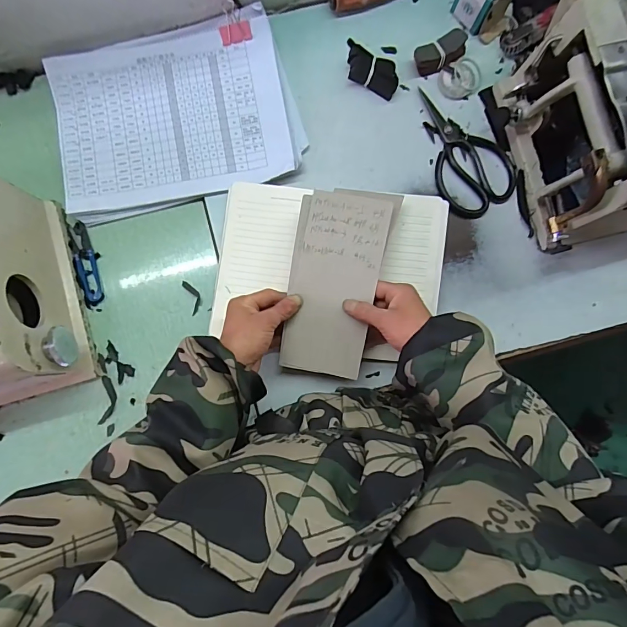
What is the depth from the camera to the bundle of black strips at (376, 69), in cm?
53.5
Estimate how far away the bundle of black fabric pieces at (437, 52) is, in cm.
54.5
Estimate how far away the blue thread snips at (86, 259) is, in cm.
51.8
